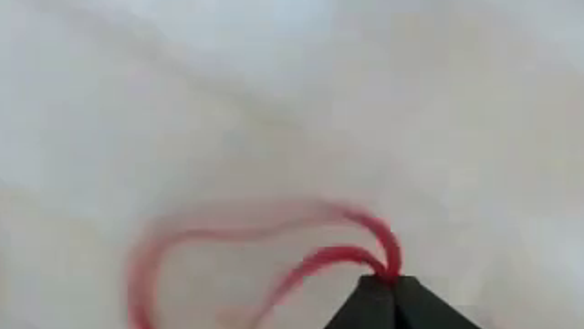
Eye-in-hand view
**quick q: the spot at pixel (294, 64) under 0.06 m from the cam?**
no

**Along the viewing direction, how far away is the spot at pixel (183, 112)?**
~0.131 m

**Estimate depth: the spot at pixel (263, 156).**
~0.133 m

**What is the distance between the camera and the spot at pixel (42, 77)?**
~0.129 m

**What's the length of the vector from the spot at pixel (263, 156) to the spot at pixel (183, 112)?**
~0.020 m

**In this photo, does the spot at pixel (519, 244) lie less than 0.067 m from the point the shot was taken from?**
no

